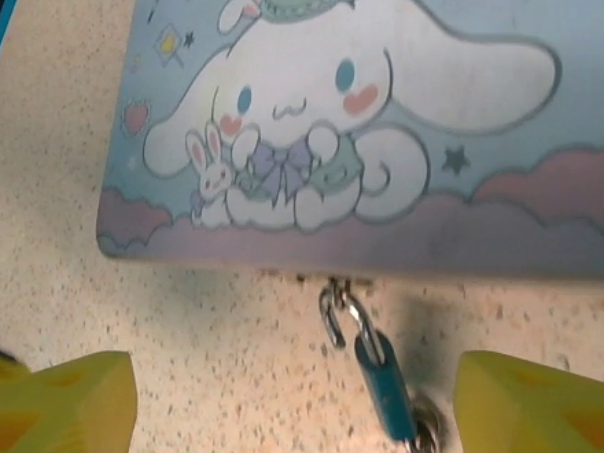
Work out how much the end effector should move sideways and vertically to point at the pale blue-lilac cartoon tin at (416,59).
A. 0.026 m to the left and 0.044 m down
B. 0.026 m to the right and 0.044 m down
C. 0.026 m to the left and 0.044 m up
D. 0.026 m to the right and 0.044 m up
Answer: D.
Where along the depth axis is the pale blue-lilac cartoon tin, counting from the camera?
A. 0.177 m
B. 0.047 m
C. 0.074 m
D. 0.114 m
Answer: D.
